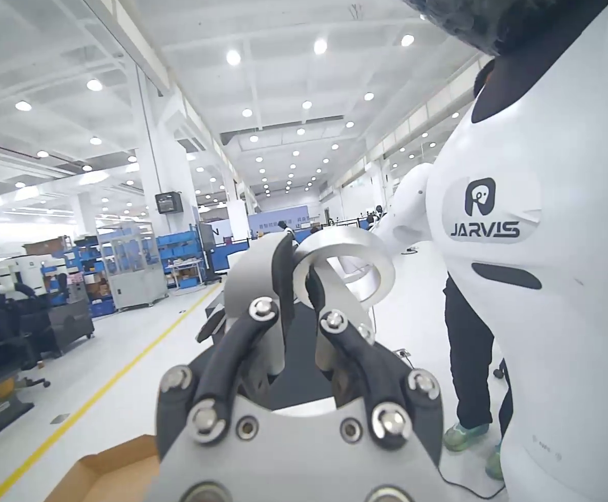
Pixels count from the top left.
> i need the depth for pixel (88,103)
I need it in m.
about 4.845 m
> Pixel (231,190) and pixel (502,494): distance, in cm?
about 766.9 cm
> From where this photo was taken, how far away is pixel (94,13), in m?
about 3.135 m
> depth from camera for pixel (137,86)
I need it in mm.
about 4681 mm
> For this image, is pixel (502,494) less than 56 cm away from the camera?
no
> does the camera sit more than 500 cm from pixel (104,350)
no
